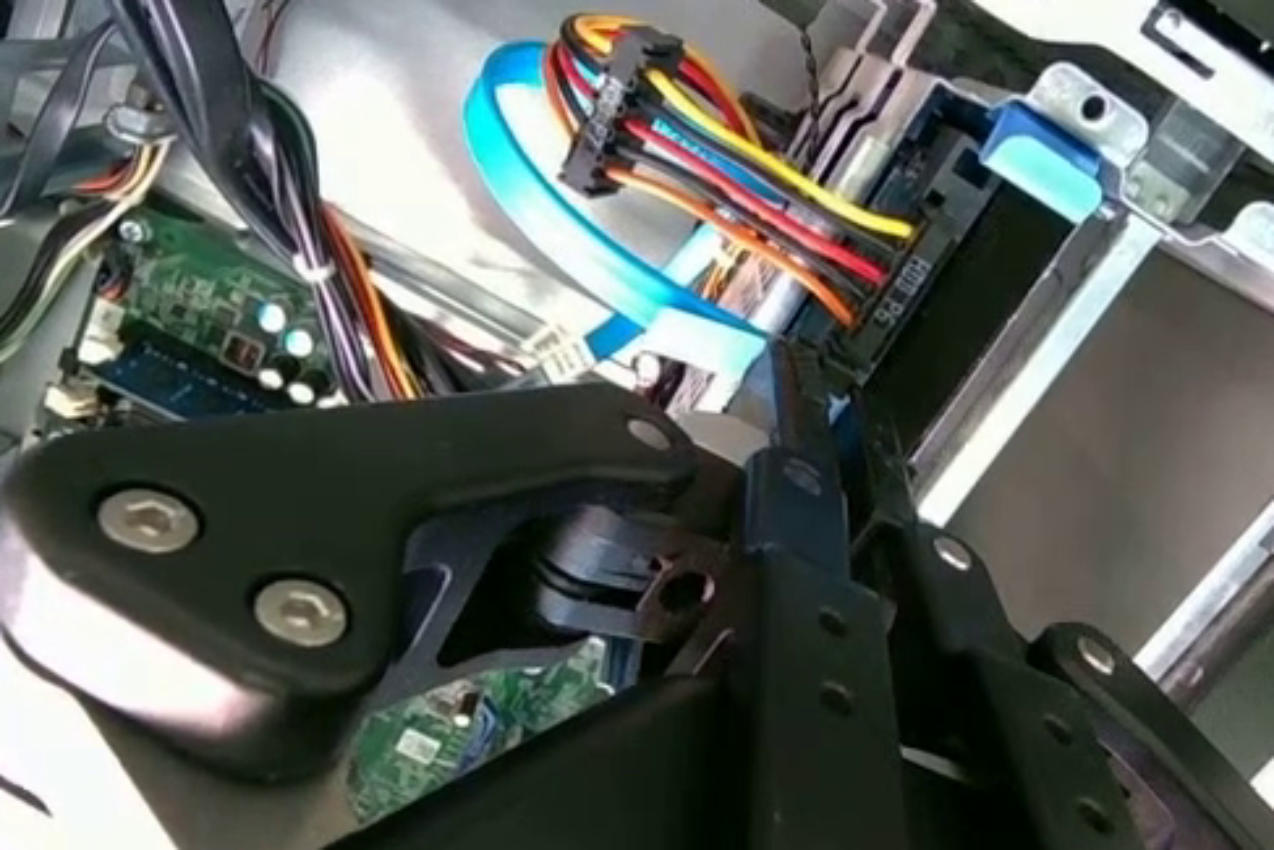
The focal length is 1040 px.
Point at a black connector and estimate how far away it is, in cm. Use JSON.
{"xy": [644, 51], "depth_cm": 14.2}
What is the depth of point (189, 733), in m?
0.066
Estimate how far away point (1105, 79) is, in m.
0.139
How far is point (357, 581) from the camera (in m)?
0.074
